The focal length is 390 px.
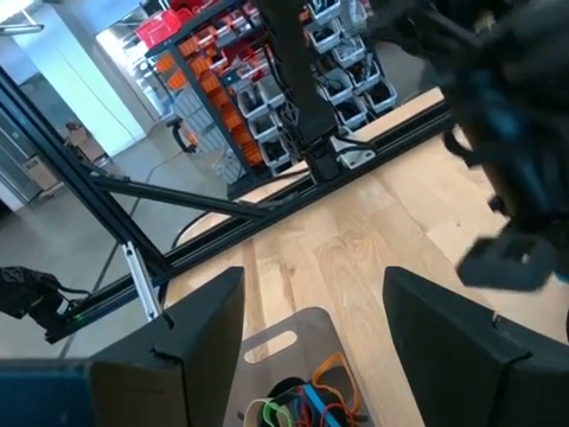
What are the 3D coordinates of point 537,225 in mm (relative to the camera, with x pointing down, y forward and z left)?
(9, 275, -180)

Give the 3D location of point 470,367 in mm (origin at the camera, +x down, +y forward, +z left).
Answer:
(27, 67, -33)

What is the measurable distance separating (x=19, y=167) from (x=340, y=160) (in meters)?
5.830

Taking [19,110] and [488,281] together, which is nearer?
[488,281]

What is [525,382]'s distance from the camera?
5.5cm

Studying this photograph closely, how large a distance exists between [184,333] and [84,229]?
14.494 feet

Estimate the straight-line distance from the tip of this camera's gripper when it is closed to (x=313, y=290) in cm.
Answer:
40.4

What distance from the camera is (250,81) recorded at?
215.1 cm

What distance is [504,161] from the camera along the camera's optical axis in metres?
0.264

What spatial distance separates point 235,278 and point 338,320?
370 mm

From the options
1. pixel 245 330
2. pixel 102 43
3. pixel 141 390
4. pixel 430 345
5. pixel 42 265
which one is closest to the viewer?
pixel 141 390

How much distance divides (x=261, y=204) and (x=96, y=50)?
522.4 cm

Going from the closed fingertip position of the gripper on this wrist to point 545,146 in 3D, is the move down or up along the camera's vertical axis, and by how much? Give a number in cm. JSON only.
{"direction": "up", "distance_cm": 6.2}

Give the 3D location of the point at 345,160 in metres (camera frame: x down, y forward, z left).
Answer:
(-0.093, 0.679, -0.107)

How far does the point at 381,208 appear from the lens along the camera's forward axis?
570mm

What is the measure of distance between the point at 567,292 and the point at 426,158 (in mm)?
319

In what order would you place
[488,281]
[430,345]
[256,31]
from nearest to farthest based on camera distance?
[430,345] < [488,281] < [256,31]

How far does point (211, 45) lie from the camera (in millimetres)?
2211

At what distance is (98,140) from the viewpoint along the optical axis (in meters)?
5.311

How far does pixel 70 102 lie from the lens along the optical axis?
505.1cm

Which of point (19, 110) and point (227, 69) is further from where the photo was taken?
point (227, 69)

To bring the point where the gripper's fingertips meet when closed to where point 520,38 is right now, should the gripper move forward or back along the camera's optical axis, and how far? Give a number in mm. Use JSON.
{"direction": "forward", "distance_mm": 105}

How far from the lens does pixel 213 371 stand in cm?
7.4

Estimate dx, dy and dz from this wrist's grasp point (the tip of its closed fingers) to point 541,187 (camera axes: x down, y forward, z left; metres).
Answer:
(-0.036, 0.151, -0.166)

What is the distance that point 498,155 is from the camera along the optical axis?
265mm

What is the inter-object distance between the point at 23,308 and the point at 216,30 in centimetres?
191.6

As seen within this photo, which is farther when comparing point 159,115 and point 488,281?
point 159,115
